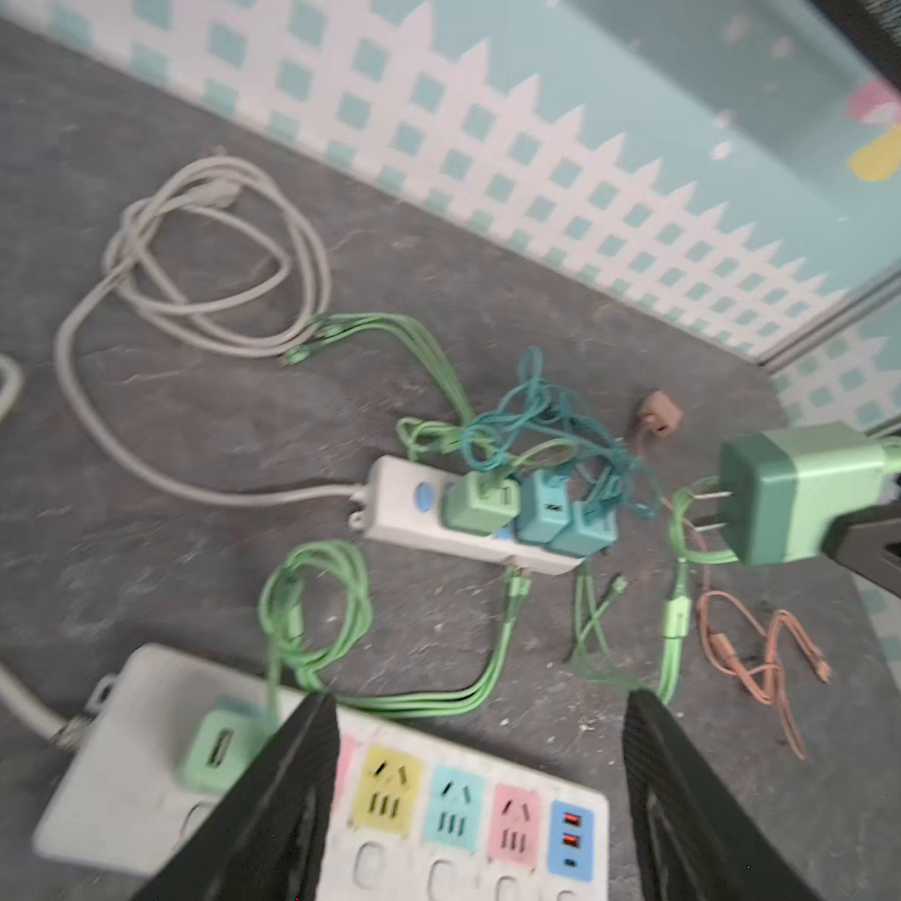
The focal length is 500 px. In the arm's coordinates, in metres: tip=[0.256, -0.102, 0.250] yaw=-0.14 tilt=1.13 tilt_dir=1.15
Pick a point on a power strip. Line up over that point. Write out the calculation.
Power strip: pixel (474, 827)
Spot straight below the gripper: (244, 772)
Error right in the image ~ 0.124 m
Error up in the image ~ -0.025 m
Image right, in the arm's axes = (cos(yaw), sin(yaw)) = (cos(-0.14), sin(-0.14)) = (0.990, -0.140)
Image up, in the arm's axes = (-sin(yaw), cos(yaw)) = (0.140, 0.990)
Move = error right * image right + error up * image up = 0.124 * (0.990, -0.140) + (-0.025) * (0.140, 0.990) = (0.119, -0.042) m
New position = tip + move = (0.256, -0.102) + (0.119, -0.042) = (0.375, -0.144) m
Length of the move = sqrt(0.119**2 + (-0.042)**2) = 0.126 m
Lined up already (within 0.02 m)? 0.126 >= 0.02, so no
